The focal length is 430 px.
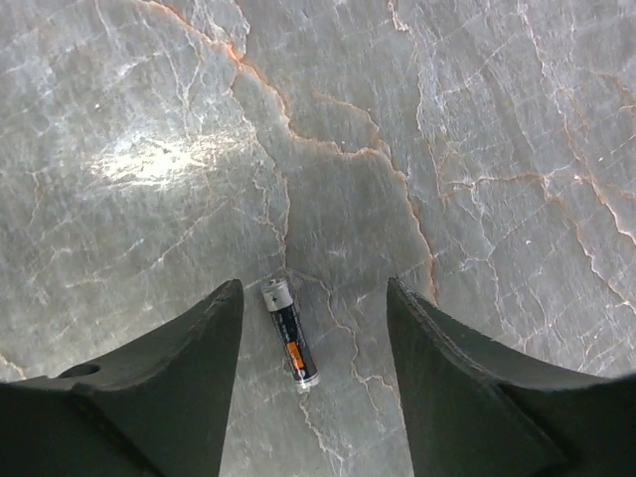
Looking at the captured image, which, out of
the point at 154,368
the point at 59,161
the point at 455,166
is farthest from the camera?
the point at 455,166

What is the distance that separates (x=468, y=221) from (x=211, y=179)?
0.106 metres

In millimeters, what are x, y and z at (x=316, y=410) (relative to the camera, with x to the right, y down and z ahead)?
(-1, 69, 171)

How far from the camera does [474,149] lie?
0.586ft

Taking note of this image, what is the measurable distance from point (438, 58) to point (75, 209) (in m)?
0.151

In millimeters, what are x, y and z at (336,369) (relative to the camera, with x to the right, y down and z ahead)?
(7, 52, 172)

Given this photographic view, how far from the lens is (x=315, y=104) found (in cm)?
16.5

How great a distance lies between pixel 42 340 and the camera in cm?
15.1

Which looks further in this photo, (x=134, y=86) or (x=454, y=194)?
(x=454, y=194)

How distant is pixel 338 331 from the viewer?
171 mm

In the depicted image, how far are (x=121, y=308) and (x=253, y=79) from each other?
0.320ft

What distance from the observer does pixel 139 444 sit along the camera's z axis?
6.3 centimetres

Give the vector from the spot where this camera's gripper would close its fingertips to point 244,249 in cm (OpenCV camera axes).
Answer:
(-2.6, -1.3, 1.3)

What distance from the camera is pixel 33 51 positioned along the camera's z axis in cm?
14.6

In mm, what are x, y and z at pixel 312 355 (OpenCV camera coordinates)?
(-2, 46, 169)

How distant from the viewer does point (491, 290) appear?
18.3cm

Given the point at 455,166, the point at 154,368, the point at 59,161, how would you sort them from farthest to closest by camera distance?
the point at 455,166 → the point at 59,161 → the point at 154,368

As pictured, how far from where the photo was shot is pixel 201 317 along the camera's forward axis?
0.347ft

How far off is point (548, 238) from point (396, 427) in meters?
0.105

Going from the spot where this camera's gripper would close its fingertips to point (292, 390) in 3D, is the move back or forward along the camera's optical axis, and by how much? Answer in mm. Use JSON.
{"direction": "forward", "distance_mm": 20}

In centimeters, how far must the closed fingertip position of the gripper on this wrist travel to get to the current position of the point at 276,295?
2.0

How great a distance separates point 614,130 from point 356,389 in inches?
6.36

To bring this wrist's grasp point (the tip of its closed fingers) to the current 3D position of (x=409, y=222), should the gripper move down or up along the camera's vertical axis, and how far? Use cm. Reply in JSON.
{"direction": "up", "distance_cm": 2.4}

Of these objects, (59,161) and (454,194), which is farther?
(454,194)

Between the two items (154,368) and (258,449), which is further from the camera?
(258,449)

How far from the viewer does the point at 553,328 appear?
0.190m

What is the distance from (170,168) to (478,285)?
13.3 cm
